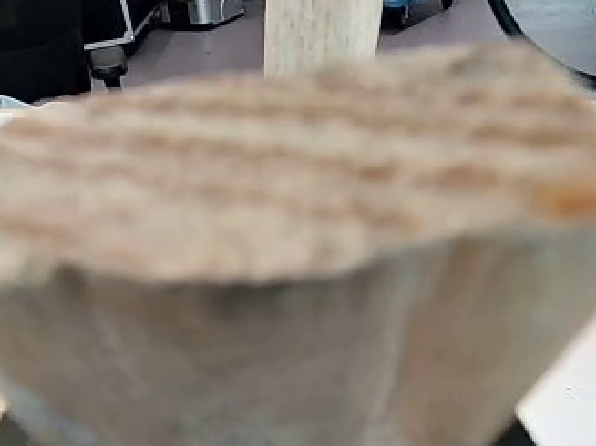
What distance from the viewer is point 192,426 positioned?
51 millimetres

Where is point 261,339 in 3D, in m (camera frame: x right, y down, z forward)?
(-0.003, 0.010, 0.046)

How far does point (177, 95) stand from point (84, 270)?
0.024 metres

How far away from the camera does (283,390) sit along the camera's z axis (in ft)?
0.158

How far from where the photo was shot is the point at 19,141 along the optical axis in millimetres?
57

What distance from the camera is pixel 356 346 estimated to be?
47mm

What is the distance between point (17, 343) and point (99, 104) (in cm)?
2.7

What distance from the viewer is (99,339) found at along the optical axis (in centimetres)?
4.7

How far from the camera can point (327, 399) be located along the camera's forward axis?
49 millimetres

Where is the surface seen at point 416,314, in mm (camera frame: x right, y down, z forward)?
(10, 8, 47)

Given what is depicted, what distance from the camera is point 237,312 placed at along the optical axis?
0.147 feet

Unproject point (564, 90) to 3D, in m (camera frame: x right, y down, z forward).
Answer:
(0.025, -0.012, 0.058)

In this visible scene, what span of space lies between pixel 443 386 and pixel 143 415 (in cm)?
2.9

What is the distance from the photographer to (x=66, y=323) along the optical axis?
4.6cm

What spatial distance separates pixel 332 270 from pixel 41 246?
2.5cm

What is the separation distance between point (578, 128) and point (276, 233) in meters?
0.029

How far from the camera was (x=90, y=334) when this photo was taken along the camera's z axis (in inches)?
1.84
